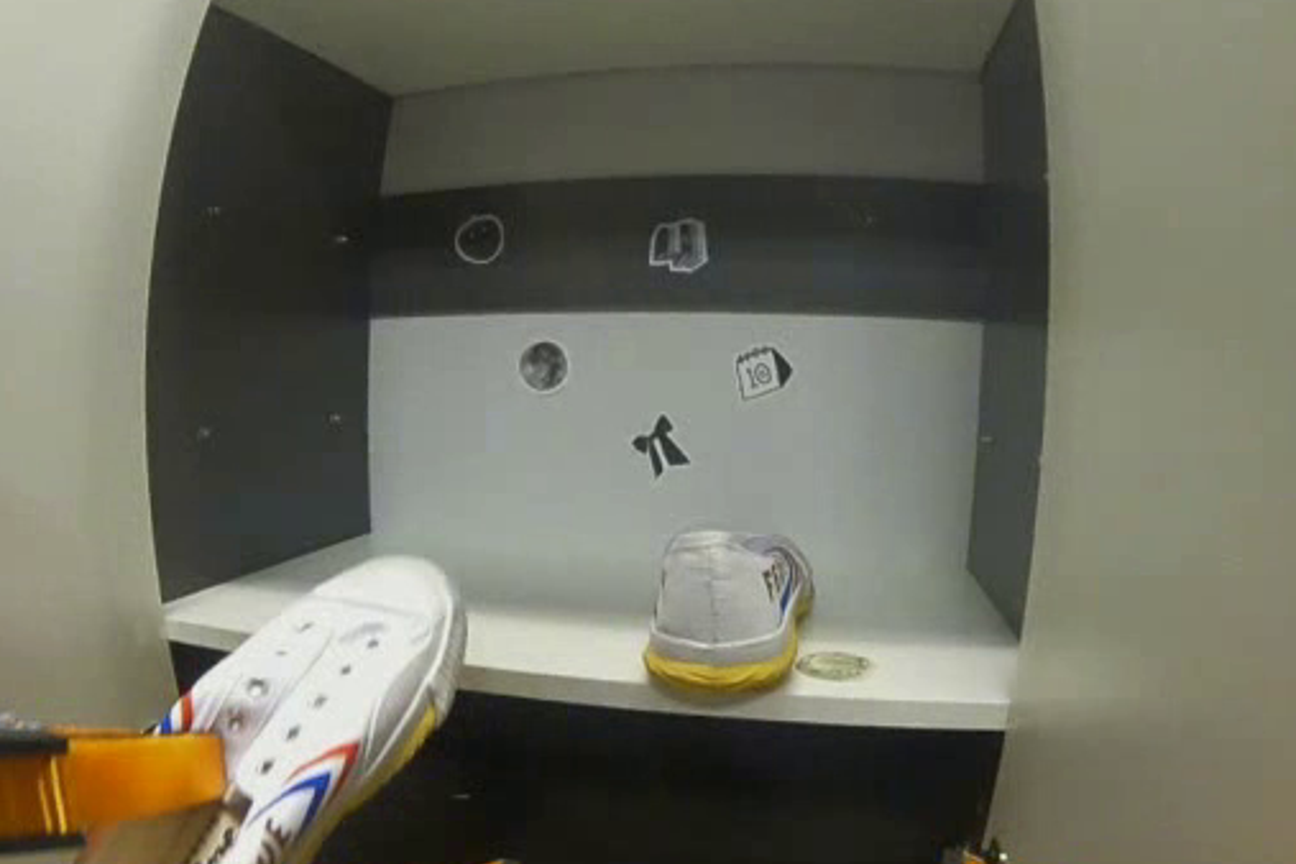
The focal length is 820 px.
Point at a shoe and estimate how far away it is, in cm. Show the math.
Pixel: (737, 573)
Endpoints: (657, 598), (800, 626)
Apparent span = √((800 - 657)² + (626 - 598)²) = 146 px
Actual span ≈ 6.5 cm
Depth = focal length · actual span / apparent span = 820 · 6.5 / 146 = 36.5 cm
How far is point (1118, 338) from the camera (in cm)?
23.7
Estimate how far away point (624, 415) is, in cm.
61.2
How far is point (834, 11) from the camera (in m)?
0.436
